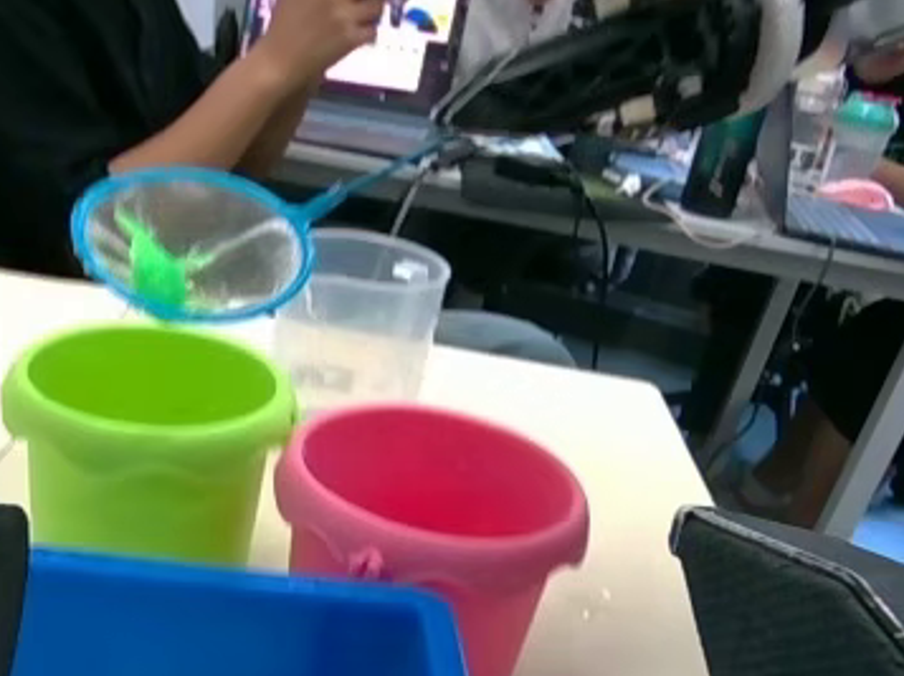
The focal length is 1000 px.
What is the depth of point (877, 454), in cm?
125.6
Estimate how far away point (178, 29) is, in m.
1.129
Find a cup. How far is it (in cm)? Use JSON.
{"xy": [391, 315], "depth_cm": 47.4}
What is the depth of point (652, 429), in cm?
63.4
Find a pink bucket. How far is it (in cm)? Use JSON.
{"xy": [419, 494], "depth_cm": 40.2}
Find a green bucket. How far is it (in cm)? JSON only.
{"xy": [143, 386], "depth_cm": 41.6}
